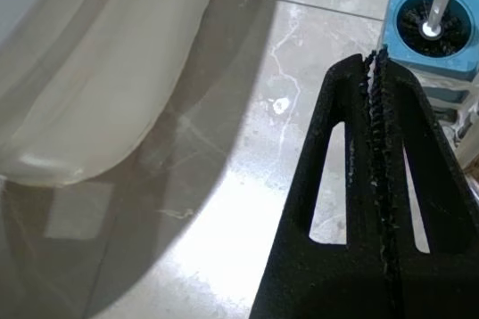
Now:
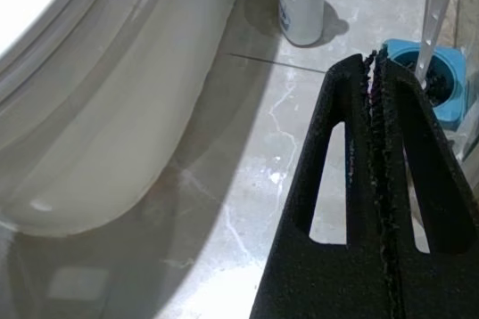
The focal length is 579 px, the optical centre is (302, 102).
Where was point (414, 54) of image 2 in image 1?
out of view
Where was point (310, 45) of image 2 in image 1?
out of view
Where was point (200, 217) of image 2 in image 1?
[199, 166]
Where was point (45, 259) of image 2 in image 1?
[40, 210]
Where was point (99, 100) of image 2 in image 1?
[81, 54]
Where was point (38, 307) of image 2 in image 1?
[36, 259]
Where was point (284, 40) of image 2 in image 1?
out of view
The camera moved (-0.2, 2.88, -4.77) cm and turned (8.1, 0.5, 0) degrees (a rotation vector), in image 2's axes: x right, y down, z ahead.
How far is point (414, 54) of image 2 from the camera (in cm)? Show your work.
In image 1: out of view, so can't triangulate
Depth ~ 66.5 cm
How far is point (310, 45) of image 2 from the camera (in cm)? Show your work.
In image 1: out of view, so can't triangulate
Depth ~ 83.7 cm
